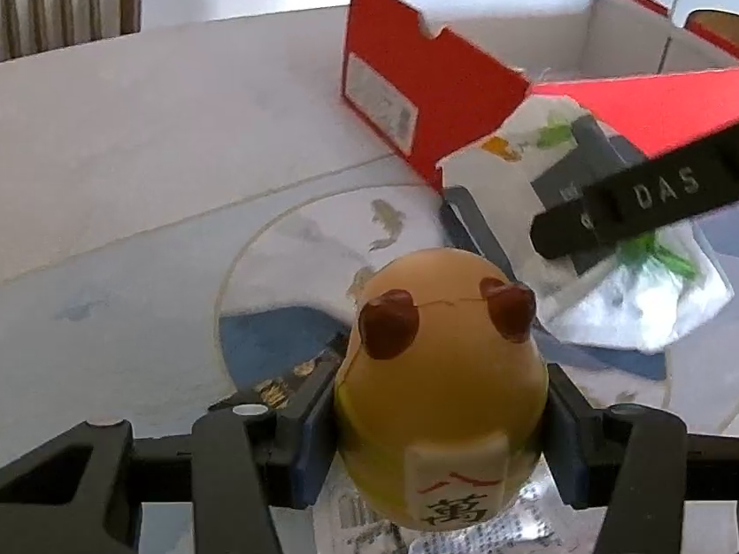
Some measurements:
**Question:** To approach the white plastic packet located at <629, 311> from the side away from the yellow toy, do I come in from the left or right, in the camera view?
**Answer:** Right.

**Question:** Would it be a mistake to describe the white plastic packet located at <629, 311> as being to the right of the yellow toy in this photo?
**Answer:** No.

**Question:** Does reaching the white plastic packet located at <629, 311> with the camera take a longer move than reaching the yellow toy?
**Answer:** Yes.

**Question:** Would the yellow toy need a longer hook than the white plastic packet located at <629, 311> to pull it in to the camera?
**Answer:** No.

